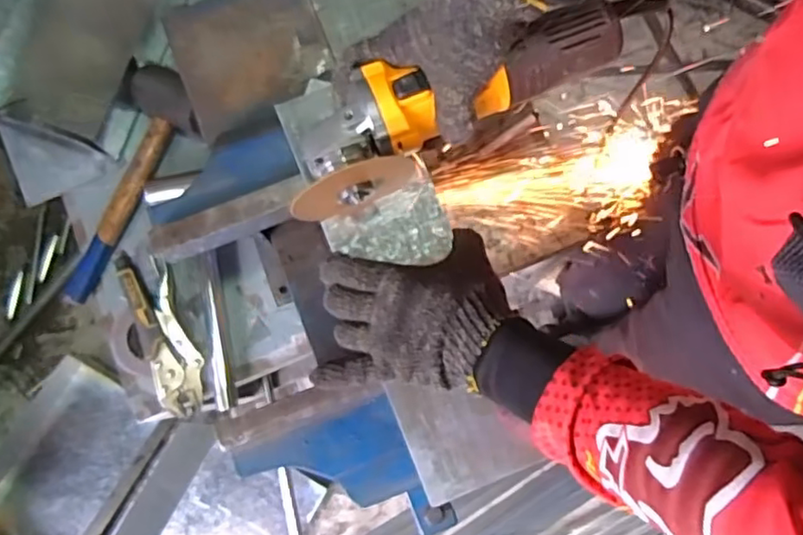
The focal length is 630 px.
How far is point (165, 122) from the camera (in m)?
0.745
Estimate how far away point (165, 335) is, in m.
0.749
